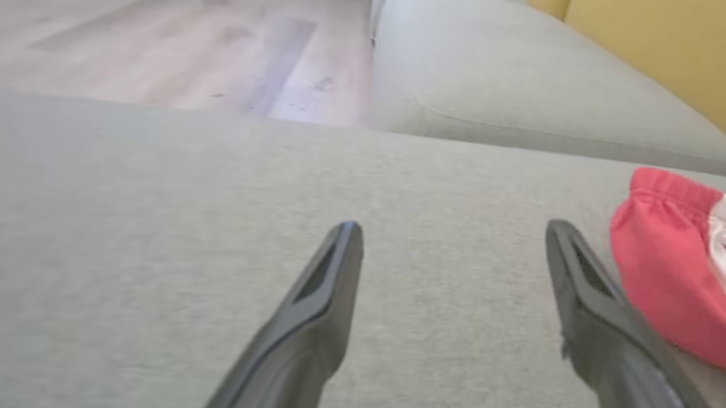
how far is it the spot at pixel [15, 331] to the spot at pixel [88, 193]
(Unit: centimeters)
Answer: Looks like 9.8 cm.
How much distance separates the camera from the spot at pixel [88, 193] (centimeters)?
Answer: Close to 28.2 cm.
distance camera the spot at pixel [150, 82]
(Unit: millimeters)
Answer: Approximately 1417 mm.
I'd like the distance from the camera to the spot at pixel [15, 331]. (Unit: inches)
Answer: Around 7.9 in.
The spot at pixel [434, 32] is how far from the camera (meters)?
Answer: Around 0.881 m.
